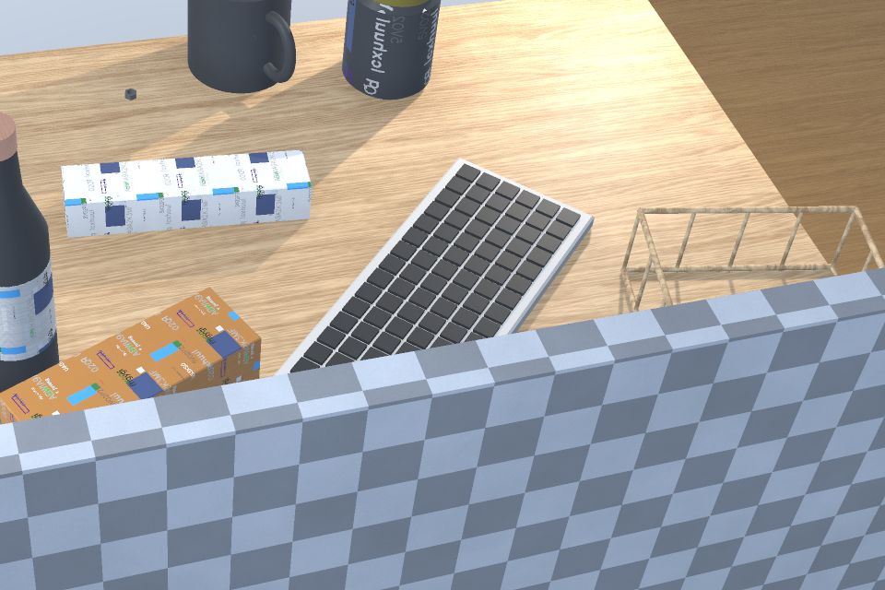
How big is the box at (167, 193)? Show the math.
Actual span ≈ 19.5 cm
Edge pixels: (63, 202), (310, 182)
Span in pixels = √((310 - 63)² + (202 - 182)²) = 248 px
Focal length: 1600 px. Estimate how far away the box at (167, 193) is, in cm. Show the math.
Depth = focal length × actual span / span in pixels = 1600 × 19.5 / 248 = 125.8 cm
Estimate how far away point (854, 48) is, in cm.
288.7
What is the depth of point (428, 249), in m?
1.294
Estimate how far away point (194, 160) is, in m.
1.304
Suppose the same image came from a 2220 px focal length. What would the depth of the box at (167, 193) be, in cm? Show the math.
Depth = focal length × actual span / span in pixels = 2220 × 19.5 / 248 = 174.6 cm
